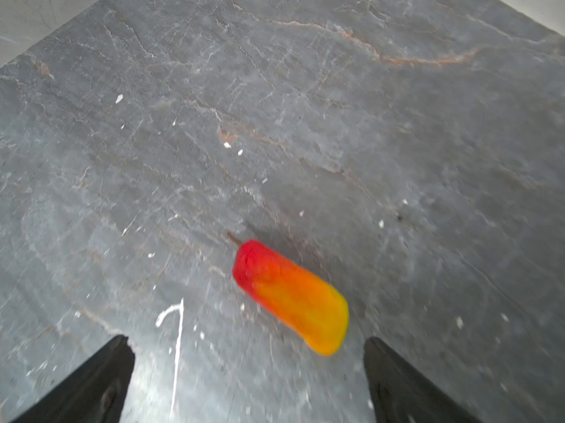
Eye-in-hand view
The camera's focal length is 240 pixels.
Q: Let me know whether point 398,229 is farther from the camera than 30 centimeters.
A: no
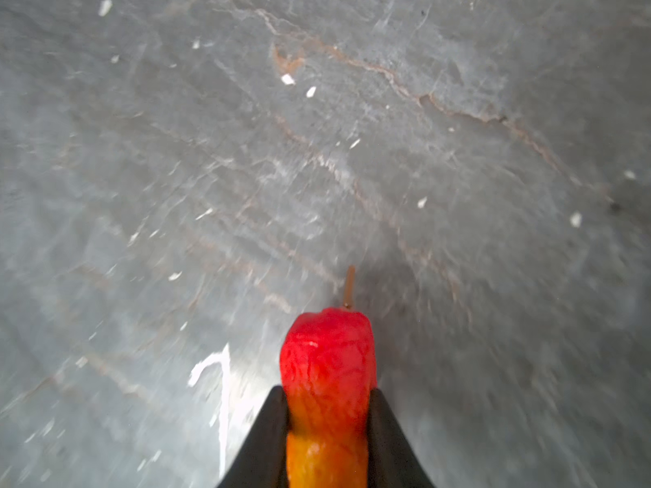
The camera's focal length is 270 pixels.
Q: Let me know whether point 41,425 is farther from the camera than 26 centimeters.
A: no
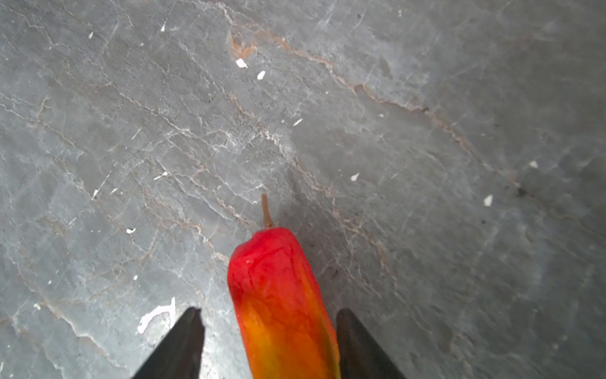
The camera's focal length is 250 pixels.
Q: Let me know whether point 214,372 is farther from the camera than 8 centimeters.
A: yes
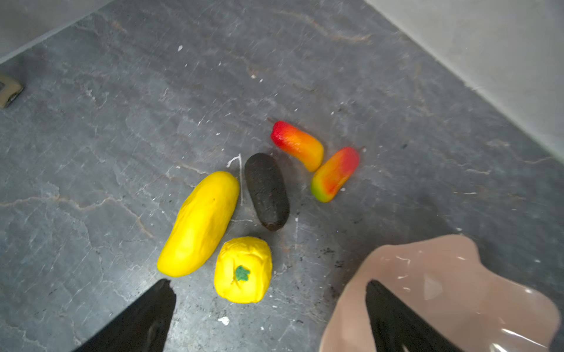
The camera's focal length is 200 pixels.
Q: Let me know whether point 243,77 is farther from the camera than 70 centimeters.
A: no
